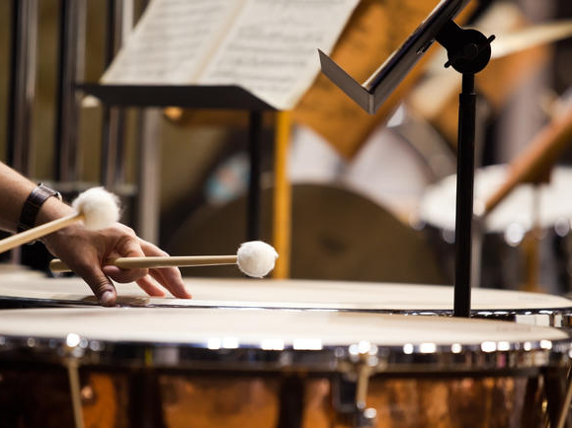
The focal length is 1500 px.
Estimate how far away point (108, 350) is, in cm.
137.9
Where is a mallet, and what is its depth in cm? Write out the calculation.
Pixel: (245, 260)
Edges: (49, 266), (277, 256)
Size in pixels = sqrt((277 - 49)^2 + (266 - 256)^2) = 228 px
Real size ≈ 26.1 cm
Depth = focal length * real size / size in pixels = 1500 * 26.1 / 228 = 171.7 cm
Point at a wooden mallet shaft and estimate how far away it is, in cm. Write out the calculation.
Pixel: (156, 261)
Edges: (49, 265), (235, 259)
Size in pixels = sqrt((235 - 49)^2 + (265 - 259)^2) = 186 px
Real size ≈ 21.8 cm
Depth = focal length * real size / size in pixels = 1500 * 21.8 / 186 = 175.8 cm
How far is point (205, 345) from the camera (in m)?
1.376
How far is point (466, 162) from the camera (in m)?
1.724
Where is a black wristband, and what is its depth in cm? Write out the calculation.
Pixel: (35, 205)
Edges: (18, 231), (47, 186)
Size in pixels = sqrt((47 - 18)^2 + (231 - 186)^2) = 54 px
Real size ≈ 6.8 cm
Depth = focal length * real size / size in pixels = 1500 * 6.8 / 54 = 188.9 cm
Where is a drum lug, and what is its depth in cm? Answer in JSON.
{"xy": [351, 404], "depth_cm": 140.1}
